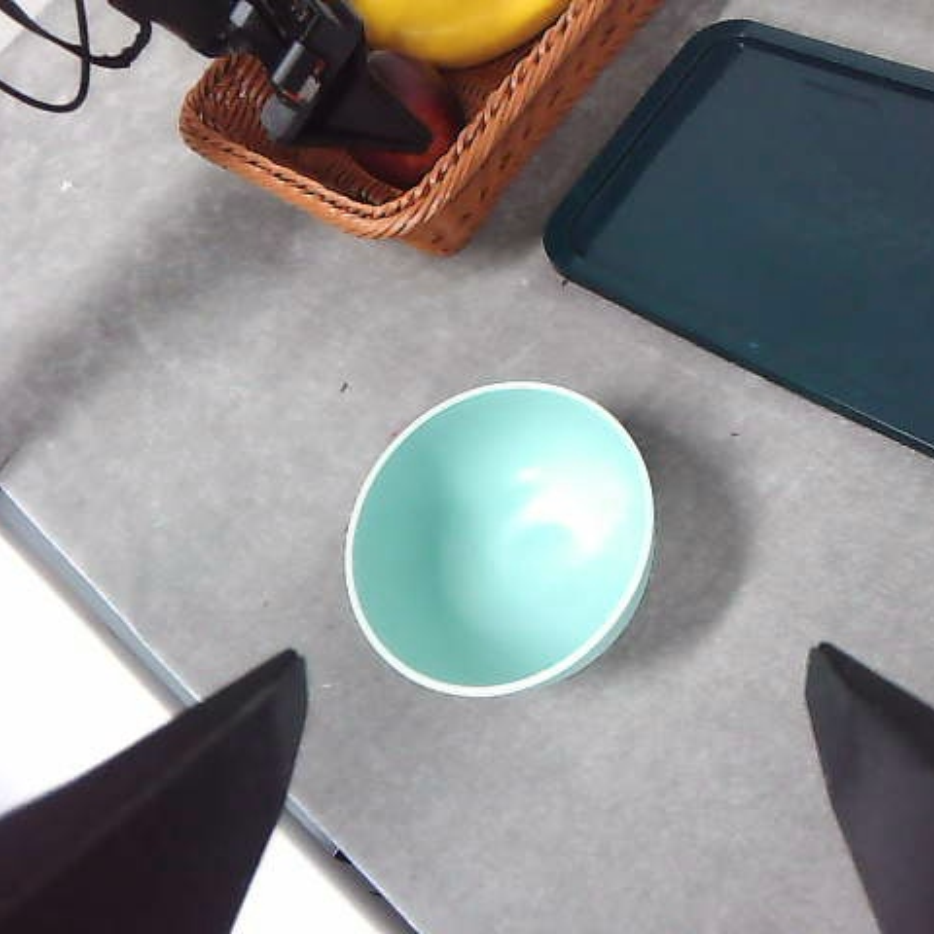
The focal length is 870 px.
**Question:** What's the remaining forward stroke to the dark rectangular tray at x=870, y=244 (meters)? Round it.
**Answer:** 0.28 meters

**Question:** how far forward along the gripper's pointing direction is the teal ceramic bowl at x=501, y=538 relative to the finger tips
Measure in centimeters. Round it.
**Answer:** 24 centimeters

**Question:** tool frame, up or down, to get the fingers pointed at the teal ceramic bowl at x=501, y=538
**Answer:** down

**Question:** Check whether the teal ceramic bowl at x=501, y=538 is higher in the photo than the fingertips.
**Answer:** yes

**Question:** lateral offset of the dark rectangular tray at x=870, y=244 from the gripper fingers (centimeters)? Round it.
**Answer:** right: 13 centimeters

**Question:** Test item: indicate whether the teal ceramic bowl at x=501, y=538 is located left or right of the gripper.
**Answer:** left

